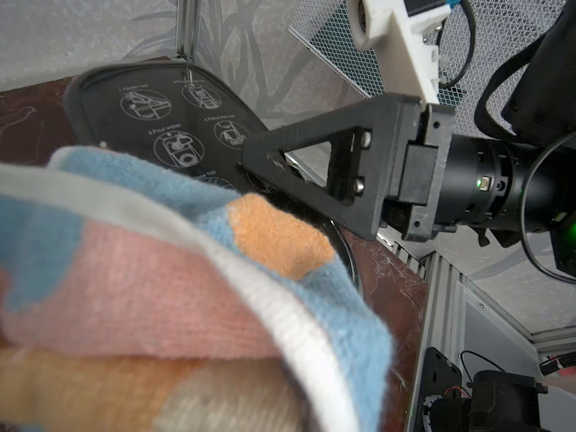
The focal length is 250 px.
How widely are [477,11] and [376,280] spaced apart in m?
0.400

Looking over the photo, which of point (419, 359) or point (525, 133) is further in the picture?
point (419, 359)

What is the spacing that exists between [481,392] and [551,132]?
11.54 inches

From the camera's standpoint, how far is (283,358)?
5.5 cm

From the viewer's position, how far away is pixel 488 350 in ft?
1.550

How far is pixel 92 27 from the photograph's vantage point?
44.4cm

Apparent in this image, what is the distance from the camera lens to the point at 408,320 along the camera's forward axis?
436mm

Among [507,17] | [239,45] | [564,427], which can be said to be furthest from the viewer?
[239,45]

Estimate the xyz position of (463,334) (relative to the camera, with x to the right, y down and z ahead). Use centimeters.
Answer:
(34.2, 21.5, 46.5)

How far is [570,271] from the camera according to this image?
139 millimetres

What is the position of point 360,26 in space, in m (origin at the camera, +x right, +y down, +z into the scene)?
(0.047, -0.113, 0.158)

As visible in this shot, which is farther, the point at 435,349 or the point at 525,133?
the point at 435,349

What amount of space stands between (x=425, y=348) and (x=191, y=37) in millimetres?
761

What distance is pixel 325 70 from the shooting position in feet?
1.579

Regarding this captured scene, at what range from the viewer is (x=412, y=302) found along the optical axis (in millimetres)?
463

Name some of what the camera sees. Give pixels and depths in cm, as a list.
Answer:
- black coffee machine [163,122]: 13.7 cm

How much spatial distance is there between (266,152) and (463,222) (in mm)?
129

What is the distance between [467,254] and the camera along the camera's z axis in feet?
1.739
